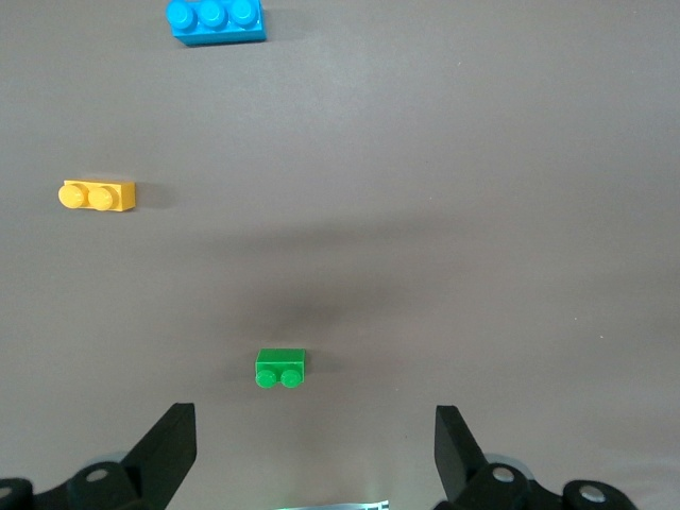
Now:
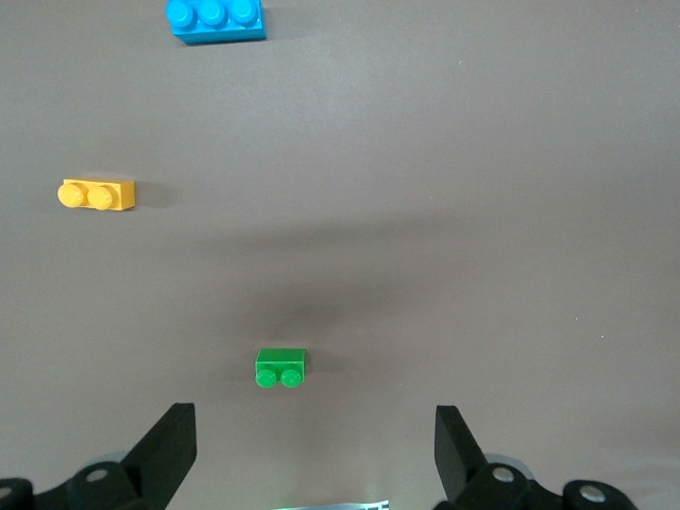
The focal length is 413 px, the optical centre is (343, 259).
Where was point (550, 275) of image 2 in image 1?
[550, 275]
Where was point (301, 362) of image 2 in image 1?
[301, 363]
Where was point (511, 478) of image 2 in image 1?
on the gripper
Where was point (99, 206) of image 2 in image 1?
[99, 207]
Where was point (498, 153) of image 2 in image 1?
[497, 154]
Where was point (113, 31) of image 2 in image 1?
[113, 33]
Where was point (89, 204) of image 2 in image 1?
[90, 205]
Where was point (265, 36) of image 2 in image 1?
[265, 38]
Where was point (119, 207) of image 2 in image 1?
[119, 208]
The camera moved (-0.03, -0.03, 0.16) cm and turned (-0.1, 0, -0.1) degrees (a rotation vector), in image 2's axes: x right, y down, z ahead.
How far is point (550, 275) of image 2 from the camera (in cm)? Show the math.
Same point in image 1: (550, 275)
Lens distortion: small
Corrected for the turn = (550, 275) rotated by (0.1, 0, 0.1) degrees = (550, 275)
Disparity in x = 550 - 550 = 0 px, too small to triangulate
Estimated depth ~ 56.5 cm
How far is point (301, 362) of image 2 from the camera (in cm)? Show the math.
Same point in image 1: (301, 363)
Lens distortion: small
Corrected for the turn = (301, 363) rotated by (0.1, 0, 0.1) degrees = (301, 362)
Disparity in x = 301 - 301 = 0 px, too small to triangulate
Estimated depth ~ 55.0 cm
